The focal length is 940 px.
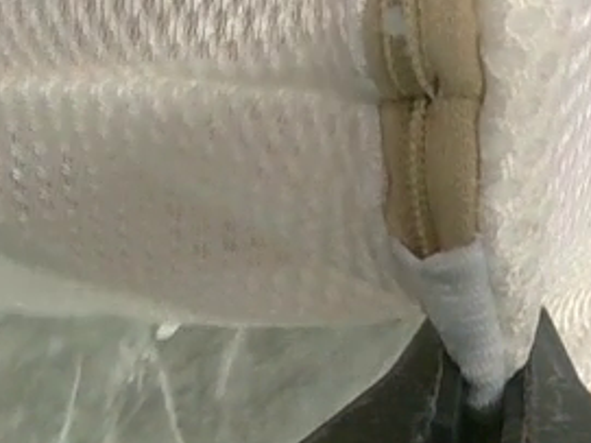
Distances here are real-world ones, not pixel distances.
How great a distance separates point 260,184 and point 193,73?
0.050 ft

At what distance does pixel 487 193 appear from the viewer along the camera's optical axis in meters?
0.101

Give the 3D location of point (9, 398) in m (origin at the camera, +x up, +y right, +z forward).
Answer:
(-0.050, -0.077, 0.295)

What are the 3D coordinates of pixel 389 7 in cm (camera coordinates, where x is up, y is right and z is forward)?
(2.2, 1.0, 9.7)

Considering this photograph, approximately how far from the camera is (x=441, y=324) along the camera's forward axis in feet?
0.364

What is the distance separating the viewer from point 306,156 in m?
0.111

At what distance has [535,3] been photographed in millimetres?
95

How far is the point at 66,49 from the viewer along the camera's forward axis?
121 mm

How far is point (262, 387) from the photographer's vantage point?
0.341 meters

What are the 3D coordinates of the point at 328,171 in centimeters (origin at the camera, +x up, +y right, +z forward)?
(0.6, 0.4, 11.1)

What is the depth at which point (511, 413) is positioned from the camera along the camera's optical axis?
96 millimetres

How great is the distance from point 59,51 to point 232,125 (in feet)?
0.078

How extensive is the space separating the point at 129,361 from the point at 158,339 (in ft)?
0.035

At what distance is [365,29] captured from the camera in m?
0.099

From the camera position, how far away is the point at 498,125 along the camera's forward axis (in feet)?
0.321
